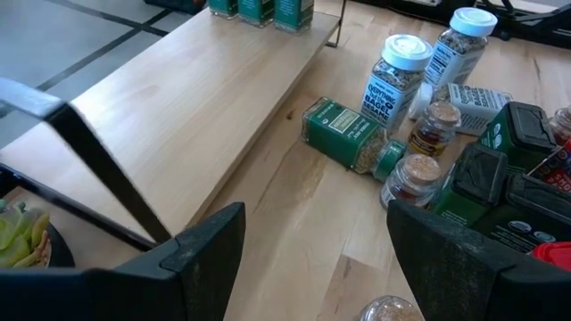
Input: Tell me the sideways distance I'd have to cover to line up with the green jar at (351, 135). Measure in centimeters. Round it. Don't use digits.
Output: Right by five centimetres.
Input: how far forward must the claw go to be level with the green jar at (351, 135)
Measure in centimeters. Round it. Don't use digits.
Output: Eighteen centimetres.
